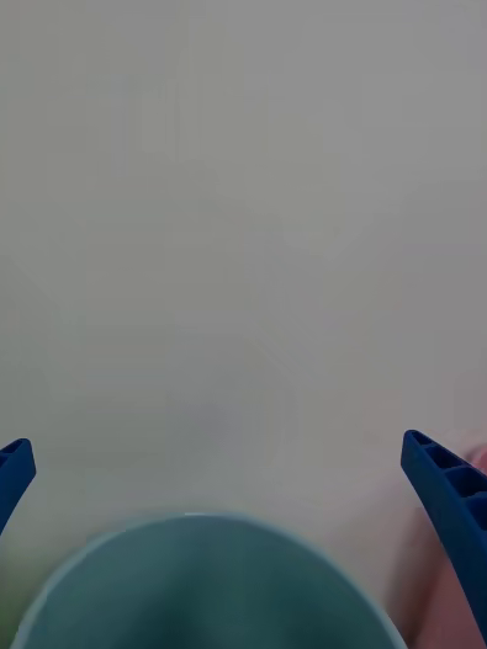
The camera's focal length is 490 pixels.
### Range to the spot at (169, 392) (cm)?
25.4 cm

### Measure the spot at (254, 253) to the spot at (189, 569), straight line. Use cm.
18.2 cm

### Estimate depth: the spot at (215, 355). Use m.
0.258 m

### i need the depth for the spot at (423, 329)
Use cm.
31.6 cm

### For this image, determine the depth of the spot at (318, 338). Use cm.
28.3 cm

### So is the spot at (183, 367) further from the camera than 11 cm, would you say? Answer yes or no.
yes

